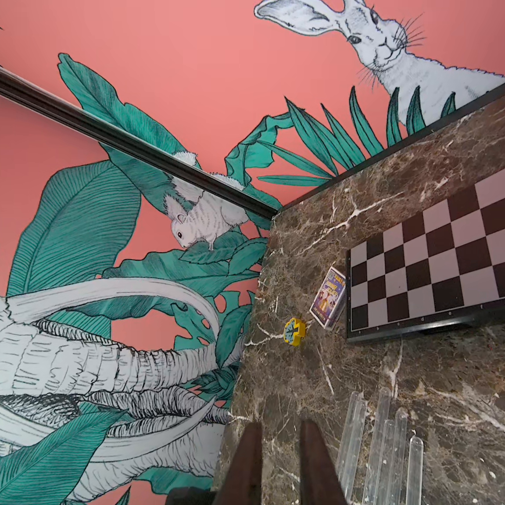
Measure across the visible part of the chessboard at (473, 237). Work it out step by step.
True size: about 14.4 cm
Edges: (465, 188), (489, 322)
Apparent size = sqrt((489 - 465)^2 + (322 - 188)^2) = 136 px
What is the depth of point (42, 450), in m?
0.589
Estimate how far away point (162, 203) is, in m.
0.766
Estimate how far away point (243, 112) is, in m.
0.567
